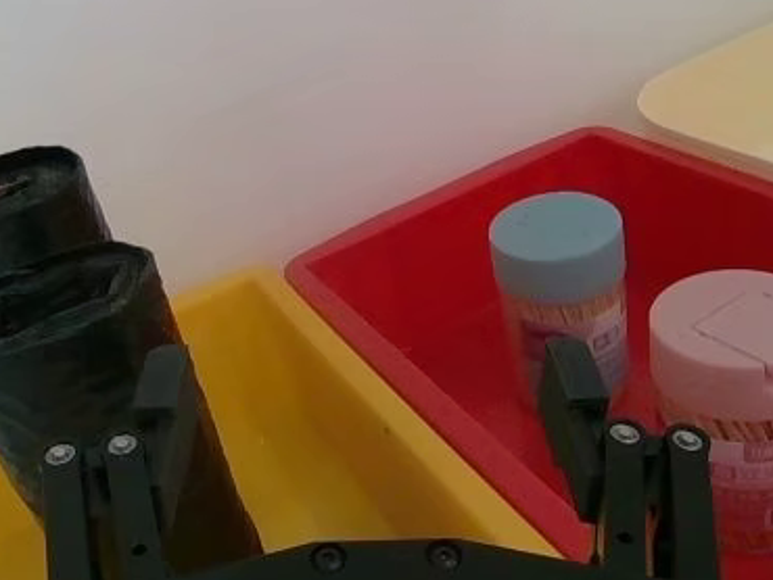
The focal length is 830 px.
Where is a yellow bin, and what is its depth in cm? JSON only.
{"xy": [333, 457], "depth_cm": 34.8}
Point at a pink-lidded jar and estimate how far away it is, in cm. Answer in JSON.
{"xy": [742, 339], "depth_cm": 23.0}
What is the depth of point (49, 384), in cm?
16.3
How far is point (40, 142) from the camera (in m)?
0.34
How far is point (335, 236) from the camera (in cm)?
41.9
